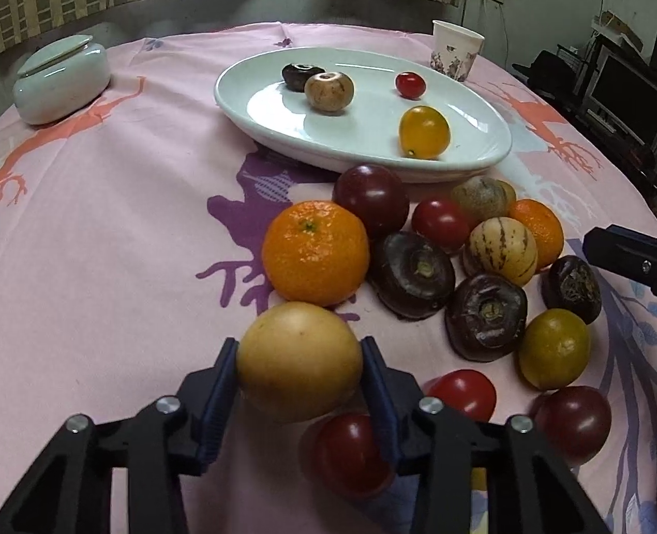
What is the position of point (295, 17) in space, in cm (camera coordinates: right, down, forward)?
(-8.3, -78.2, 77.1)

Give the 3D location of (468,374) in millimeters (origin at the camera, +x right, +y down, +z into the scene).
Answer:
(55, 41, 110)

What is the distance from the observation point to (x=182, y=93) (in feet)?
0.85

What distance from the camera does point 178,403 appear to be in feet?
0.24

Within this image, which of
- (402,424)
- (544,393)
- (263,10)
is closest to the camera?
(402,424)

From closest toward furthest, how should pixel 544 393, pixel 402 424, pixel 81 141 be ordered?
pixel 402 424 < pixel 544 393 < pixel 81 141

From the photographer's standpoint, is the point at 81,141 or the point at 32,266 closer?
the point at 32,266

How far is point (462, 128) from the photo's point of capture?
0.862 ft

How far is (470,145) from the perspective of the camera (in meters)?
0.24

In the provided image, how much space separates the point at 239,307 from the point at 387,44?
1.605 feet

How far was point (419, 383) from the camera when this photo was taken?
12.8 centimetres

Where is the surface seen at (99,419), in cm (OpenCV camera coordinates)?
(-9.3, 6.5, 9.6)

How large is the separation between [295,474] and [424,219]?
13.1cm

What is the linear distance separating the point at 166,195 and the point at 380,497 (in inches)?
7.64

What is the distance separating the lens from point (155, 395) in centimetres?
10.8

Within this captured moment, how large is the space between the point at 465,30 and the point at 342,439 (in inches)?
19.33

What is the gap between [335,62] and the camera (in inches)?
12.12

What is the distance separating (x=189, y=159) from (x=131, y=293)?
0.11 meters

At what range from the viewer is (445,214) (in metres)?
0.16

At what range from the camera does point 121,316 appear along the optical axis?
0.12 meters

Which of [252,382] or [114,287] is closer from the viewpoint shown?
[252,382]

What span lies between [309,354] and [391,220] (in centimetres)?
8.2

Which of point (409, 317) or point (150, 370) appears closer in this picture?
point (150, 370)
